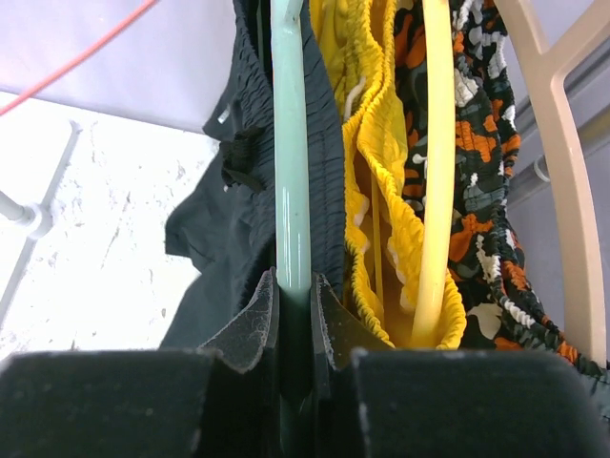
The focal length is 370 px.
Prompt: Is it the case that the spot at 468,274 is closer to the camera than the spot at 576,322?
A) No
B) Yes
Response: A)

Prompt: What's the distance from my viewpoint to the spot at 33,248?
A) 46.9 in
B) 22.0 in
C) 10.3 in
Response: B)

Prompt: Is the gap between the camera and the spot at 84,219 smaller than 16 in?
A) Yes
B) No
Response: B)

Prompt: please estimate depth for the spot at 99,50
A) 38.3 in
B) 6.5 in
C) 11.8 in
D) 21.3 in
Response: D)

